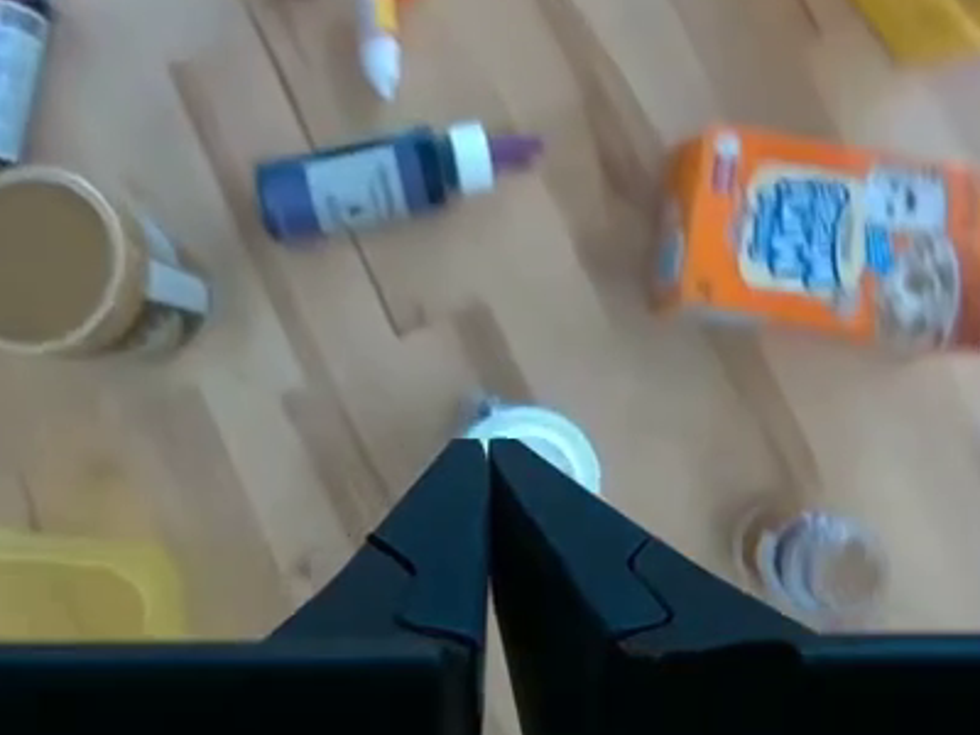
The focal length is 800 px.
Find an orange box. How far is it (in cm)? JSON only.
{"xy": [829, 238], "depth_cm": 30.9}
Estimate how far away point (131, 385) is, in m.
0.348
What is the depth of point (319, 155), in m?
0.322
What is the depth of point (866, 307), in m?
0.307
